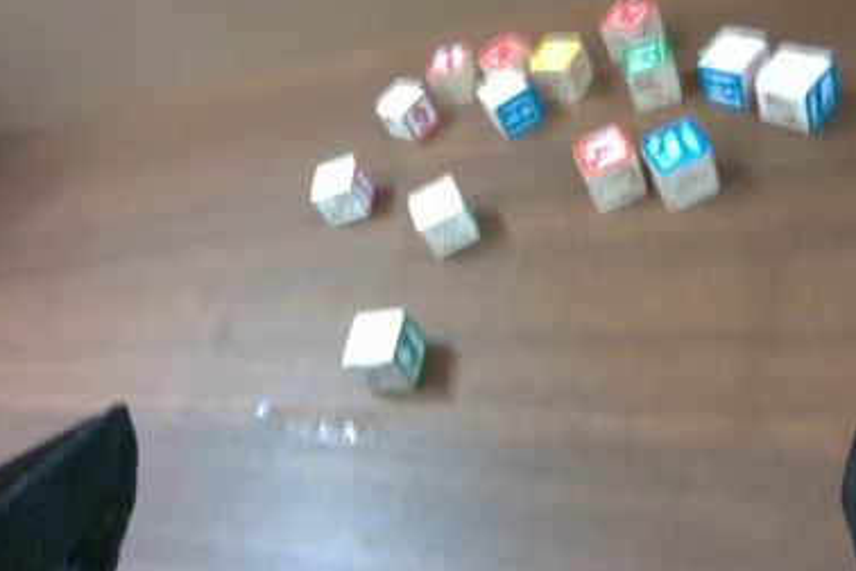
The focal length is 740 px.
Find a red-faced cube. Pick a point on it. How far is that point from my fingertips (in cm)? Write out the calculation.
Where the fingertips would meet: at (489, 453), depth ≈ 9.5 cm
Red-faced cube: at (404, 105), depth ≈ 54.1 cm
Forward = object depth - fingertip depth = 54.1 - 9.5 = 44.6 cm
Right of the fingertips ≈ -6.4 cm
Down from the fingertips ≈ -9.2 cm
Total distance = √(forward² + right² + down²) = √(44.6² + (-6.4)² + (-9.2)²) = 46.0 cm
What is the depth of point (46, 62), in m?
0.827
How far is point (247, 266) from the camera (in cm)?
52.6
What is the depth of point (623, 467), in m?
0.315
